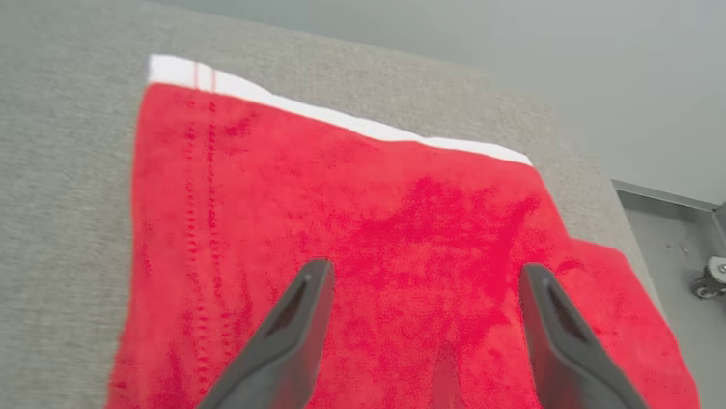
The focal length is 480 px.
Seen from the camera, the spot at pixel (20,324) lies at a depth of 16.9 cm.
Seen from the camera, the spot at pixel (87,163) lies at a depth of 22.0 cm.
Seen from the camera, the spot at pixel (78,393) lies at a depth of 15.9 cm.
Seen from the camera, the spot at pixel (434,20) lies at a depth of 58.7 cm.
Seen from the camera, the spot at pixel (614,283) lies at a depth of 23.3 cm.
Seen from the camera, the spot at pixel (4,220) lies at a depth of 19.4 cm.
